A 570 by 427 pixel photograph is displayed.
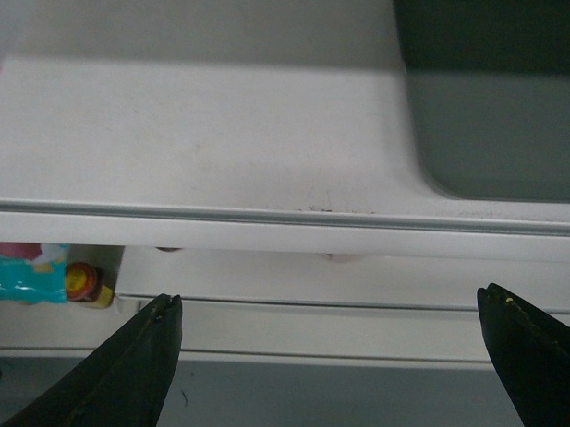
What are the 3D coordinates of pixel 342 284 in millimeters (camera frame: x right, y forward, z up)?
(80, 516, -99)

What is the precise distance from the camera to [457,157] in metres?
0.257

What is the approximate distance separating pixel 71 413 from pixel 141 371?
0.062 ft

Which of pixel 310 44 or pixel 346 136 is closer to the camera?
pixel 346 136

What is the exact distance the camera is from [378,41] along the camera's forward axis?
31.3cm

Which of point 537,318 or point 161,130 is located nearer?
point 537,318

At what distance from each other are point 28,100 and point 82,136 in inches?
2.26

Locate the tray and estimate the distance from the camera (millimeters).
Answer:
(497,100), 281 millimeters

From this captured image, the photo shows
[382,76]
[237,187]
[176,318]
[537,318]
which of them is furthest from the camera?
[382,76]

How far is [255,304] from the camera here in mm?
508

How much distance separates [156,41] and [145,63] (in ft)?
0.082

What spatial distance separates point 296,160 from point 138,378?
19.8cm

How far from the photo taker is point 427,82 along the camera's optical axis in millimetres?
288

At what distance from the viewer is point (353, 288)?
51.3 cm

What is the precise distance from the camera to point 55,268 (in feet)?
1.486

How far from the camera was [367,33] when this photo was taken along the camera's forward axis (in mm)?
317

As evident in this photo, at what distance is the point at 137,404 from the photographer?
0.080 metres

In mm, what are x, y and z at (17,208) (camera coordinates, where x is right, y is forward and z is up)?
(-174, 248, 3)
